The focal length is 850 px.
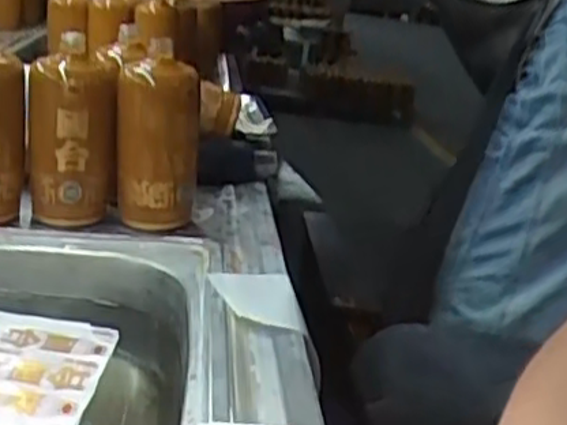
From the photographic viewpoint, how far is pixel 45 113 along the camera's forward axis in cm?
76.8

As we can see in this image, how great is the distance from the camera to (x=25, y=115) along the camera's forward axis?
77.9 cm

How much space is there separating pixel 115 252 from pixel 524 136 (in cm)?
82.1

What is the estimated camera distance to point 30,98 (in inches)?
30.23

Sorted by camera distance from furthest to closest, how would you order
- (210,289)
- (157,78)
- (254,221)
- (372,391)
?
(372,391), (254,221), (157,78), (210,289)

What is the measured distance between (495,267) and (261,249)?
27.83 inches

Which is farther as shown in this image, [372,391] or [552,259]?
[552,259]

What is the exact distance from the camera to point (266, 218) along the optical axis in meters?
0.94

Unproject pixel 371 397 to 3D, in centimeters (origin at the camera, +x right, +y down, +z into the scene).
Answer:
(11.0, 23.2, 107.1)

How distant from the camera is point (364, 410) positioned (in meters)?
1.05

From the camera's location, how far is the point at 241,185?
3.482ft

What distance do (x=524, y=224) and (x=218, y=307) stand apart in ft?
2.87

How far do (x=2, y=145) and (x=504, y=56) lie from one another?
990 mm

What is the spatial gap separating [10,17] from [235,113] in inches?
33.04

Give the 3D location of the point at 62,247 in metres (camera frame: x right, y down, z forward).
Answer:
(-0.211, 0.033, 0.802)

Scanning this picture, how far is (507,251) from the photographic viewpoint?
1.44m

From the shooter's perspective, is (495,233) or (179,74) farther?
(495,233)

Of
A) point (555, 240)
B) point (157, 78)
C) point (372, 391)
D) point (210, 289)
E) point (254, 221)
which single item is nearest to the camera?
point (210, 289)

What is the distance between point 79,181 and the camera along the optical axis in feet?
2.67

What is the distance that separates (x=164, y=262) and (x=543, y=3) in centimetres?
93.9

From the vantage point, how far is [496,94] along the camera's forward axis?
5.280 ft

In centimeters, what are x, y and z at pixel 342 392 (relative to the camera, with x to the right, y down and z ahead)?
(7.4, 22.7, 107.0)

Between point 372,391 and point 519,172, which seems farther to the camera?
point 519,172
